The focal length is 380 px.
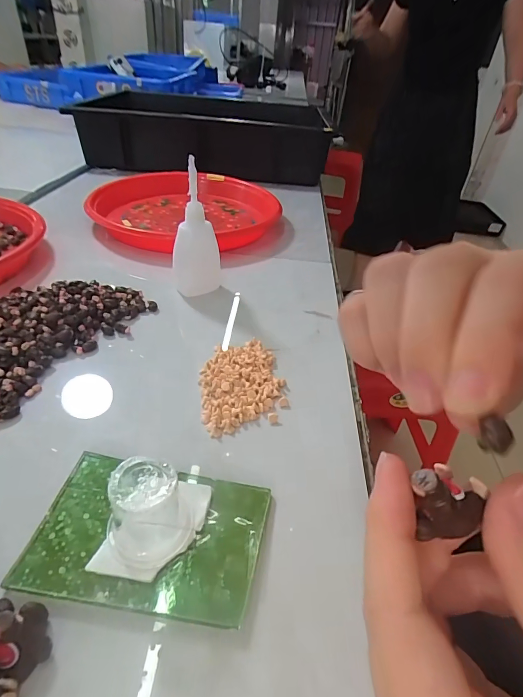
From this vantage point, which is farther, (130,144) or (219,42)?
(219,42)

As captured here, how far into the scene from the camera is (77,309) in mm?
299

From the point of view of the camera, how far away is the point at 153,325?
319 millimetres

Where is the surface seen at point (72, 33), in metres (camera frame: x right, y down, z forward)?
(-0.616, -1.031, 1.240)

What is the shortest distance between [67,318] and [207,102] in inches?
29.47

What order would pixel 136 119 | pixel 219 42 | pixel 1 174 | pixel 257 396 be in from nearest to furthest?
pixel 257 396
pixel 136 119
pixel 1 174
pixel 219 42

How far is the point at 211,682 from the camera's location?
14.3 cm

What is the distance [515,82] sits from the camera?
1.245 metres

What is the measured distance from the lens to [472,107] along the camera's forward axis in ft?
6.098

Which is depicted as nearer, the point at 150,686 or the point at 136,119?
the point at 150,686

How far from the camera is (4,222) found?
429 mm

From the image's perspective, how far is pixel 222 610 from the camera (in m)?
0.158

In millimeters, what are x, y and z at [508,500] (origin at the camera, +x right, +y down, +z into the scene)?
(66, 41, 101)

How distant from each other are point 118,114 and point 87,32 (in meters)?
1.019

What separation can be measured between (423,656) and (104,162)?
742 mm

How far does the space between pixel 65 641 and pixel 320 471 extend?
0.140 meters

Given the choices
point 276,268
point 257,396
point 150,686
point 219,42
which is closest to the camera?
point 150,686

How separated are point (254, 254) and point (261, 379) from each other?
0.216 meters

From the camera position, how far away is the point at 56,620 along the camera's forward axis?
15.4cm

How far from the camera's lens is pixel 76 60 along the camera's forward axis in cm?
131.8

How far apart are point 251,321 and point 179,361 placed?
70mm

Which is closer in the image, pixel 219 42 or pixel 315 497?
pixel 315 497

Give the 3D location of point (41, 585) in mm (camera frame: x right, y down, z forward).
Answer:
(-92, 99, 159)
